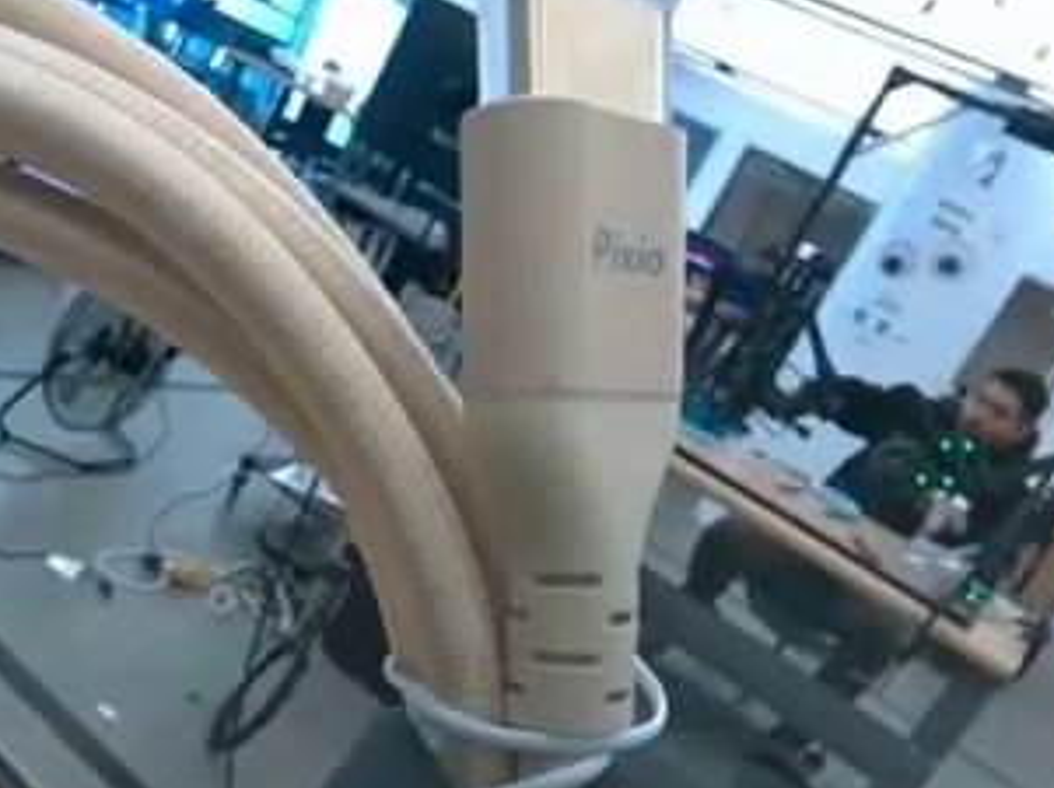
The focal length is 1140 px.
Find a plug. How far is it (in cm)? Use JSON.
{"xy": [562, 348], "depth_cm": 9.2}
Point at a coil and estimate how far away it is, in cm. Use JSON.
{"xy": [1, 82], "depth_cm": 8.4}
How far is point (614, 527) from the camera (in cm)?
9.5
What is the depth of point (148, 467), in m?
3.60
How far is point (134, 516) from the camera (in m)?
3.24
